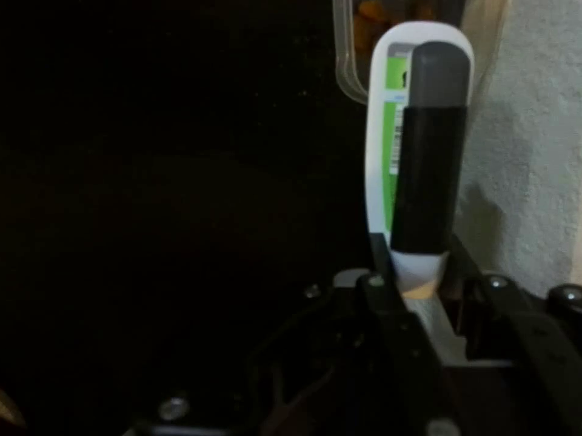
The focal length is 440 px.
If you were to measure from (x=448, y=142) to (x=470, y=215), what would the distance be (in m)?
0.14

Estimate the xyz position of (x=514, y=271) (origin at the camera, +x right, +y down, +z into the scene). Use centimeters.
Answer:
(11.8, 2.8, 22.5)

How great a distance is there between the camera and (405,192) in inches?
5.42

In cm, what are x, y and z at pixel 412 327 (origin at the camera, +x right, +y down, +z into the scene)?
(2.7, 2.5, 9.8)

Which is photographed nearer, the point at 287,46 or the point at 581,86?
the point at 581,86

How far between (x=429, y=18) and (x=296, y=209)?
0.13m

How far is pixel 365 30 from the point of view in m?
0.24

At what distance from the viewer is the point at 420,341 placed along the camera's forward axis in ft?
0.30

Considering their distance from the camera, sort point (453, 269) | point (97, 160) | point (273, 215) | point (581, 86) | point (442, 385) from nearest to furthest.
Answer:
point (442, 385) < point (453, 269) < point (581, 86) < point (97, 160) < point (273, 215)

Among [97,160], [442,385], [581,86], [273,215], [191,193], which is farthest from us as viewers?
[273,215]

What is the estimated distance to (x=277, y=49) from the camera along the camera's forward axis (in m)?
0.23

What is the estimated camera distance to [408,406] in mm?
72

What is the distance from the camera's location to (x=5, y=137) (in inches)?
8.09

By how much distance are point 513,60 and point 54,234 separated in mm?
247

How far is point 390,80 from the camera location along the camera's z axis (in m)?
0.15

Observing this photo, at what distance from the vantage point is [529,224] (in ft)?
0.70

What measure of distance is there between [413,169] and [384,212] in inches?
1.14

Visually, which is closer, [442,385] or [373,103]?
[442,385]

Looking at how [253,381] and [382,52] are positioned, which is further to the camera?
[382,52]

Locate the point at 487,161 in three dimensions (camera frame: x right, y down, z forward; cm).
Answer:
(11.0, -3.1, 24.0)

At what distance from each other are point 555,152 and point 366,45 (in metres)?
0.11

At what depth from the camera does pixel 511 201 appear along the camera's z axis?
225 mm

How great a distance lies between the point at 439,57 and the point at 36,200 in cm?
19.1
